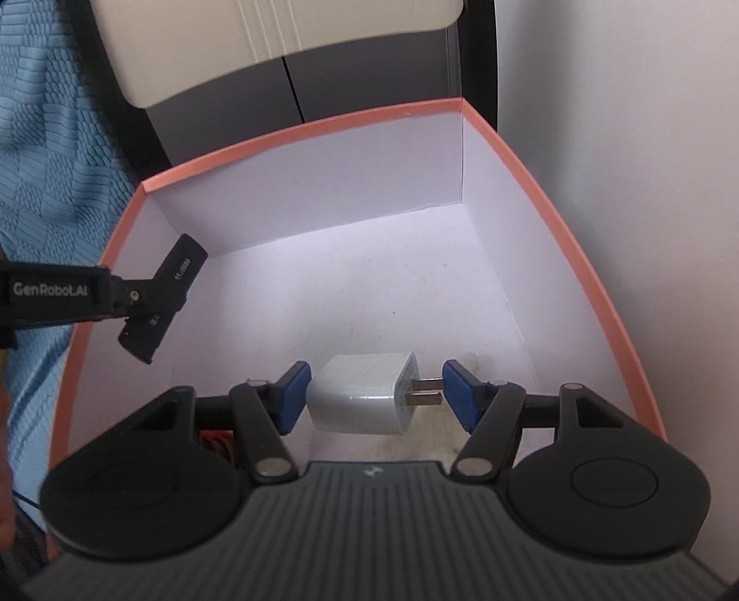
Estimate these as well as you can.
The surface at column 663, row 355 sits 8.9 inches from the camera.
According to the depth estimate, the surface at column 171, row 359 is 10.0 inches from the camera.
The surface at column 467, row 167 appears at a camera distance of 11.1 inches.
